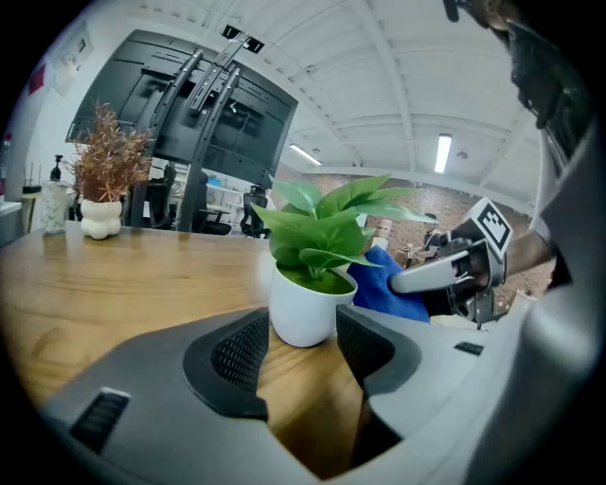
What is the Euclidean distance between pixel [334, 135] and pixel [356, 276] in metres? 3.601 m
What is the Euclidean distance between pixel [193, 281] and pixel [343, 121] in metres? 3.541 m
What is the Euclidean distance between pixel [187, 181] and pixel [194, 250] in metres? 0.366 m
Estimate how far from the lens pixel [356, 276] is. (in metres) 0.172 m
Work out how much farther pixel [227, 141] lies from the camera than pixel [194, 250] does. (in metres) 0.278 m
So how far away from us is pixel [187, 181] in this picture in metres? 0.453 m
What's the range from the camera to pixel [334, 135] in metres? 2.756 m
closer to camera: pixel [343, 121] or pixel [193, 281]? pixel [193, 281]
